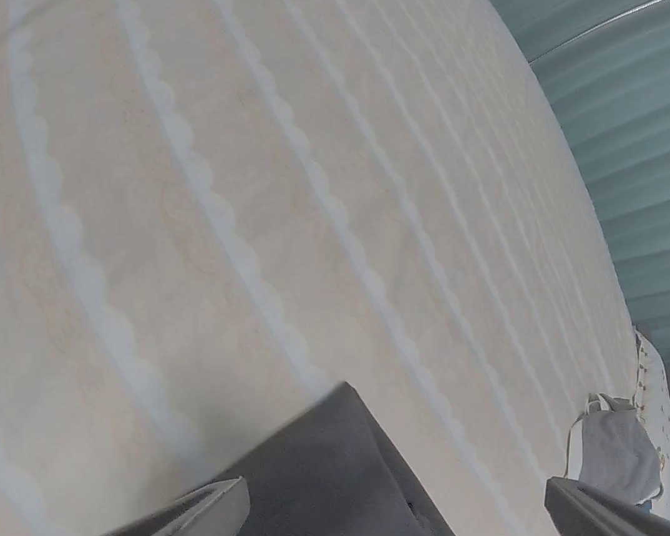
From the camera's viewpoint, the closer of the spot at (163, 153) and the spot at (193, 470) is the spot at (193, 470).
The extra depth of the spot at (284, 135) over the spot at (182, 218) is 0.05 m.
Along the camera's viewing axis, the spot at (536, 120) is 0.69 m out.
